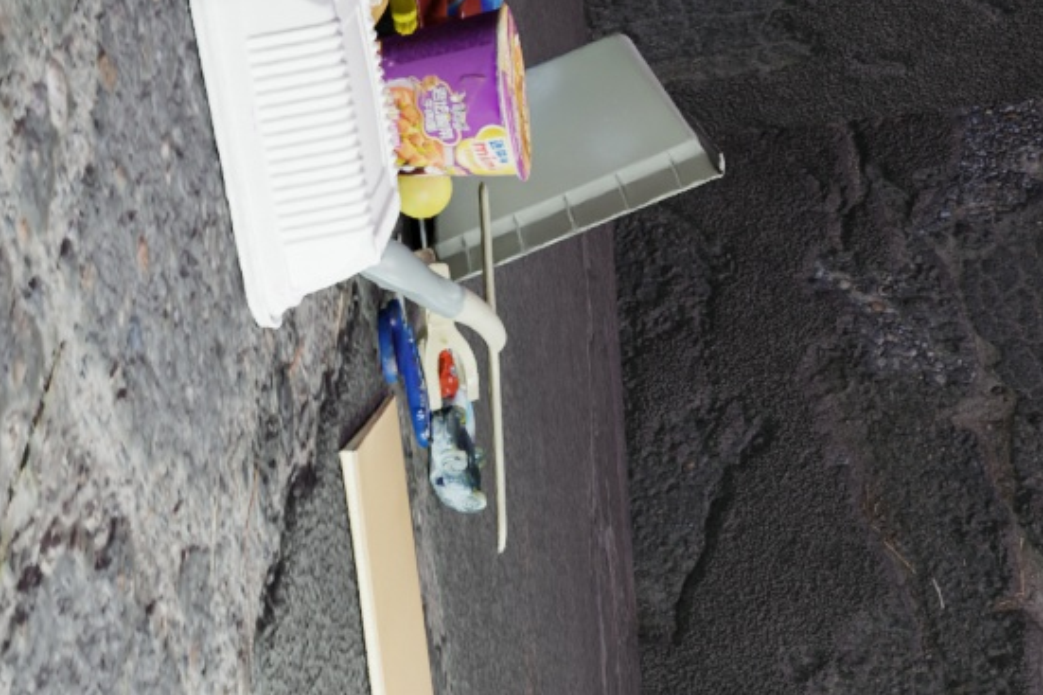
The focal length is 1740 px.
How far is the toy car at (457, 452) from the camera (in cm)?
116.1
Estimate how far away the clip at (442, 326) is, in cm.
113.3
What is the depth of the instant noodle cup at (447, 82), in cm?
107.3
